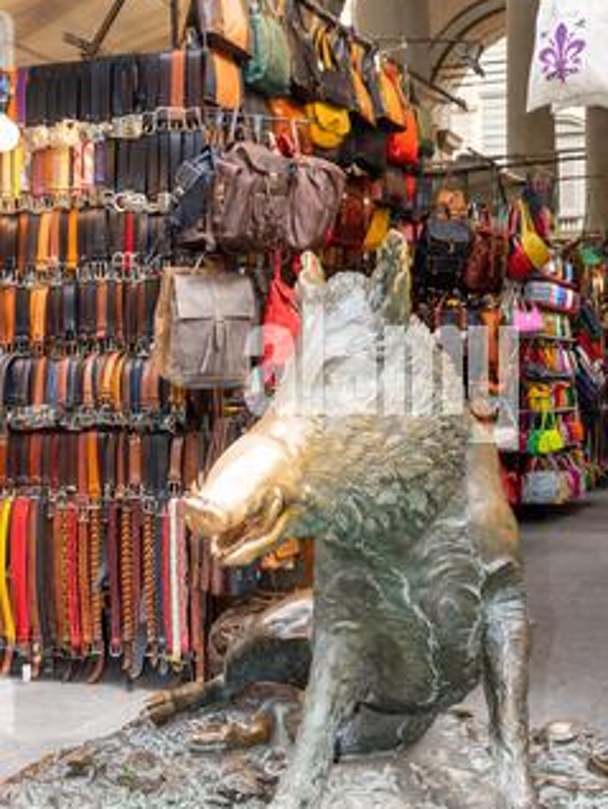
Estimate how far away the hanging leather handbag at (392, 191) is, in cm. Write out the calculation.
Edges: (394, 168), (394, 210)
Physical size ~ 26.3 cm
Size in pixels = 210 - 168 = 42 px
Focal length ~ 1280 px
Distance = focal length * physical size / size in pixels = 1280 * 26.3 / 42 = 801.5 cm
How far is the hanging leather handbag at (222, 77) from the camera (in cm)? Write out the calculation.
Edges: (224, 54), (224, 110)
Physical size ~ 26.5 cm
Size in pixels = 110 - 54 = 56 px
Distance = focal length * physical size / size in pixels = 1280 * 26.5 / 56 = 605.7 cm
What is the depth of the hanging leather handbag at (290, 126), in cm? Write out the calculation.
Edges: (285, 97), (295, 155)
Physical size ~ 30.4 cm
Size in pixels = sqrt((295 - 285)**2 + (155 - 97)**2) = 59 px
Distance = focal length * physical size / size in pixels = 1280 * 30.4 / 59 = 659.5 cm
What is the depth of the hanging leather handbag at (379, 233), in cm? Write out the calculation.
Edges: (384, 207), (371, 254)
Physical size ~ 30.1 cm
Size in pixels = sqrt((384 - 371)**2 + (254 - 207)**2) = 49 px
Distance = focal length * physical size / size in pixels = 1280 * 30.1 / 49 = 786.3 cm
